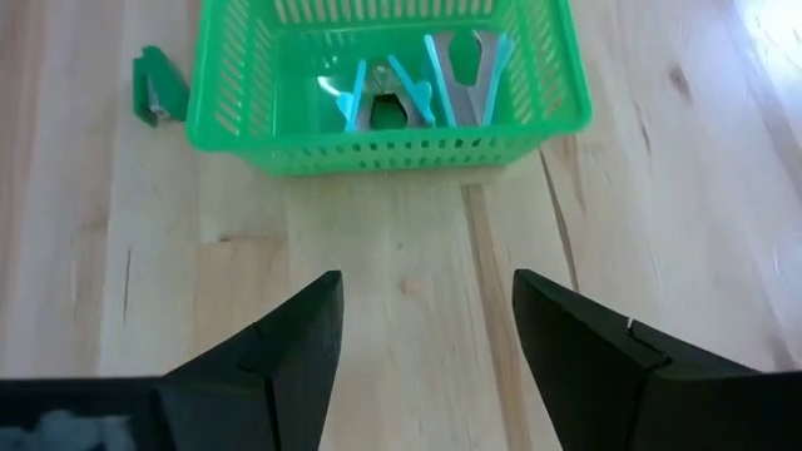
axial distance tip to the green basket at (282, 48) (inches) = 5.9
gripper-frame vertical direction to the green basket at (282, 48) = up
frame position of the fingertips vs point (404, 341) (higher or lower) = higher
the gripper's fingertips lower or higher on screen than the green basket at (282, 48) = lower
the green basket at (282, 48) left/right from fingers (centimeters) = left 7.6
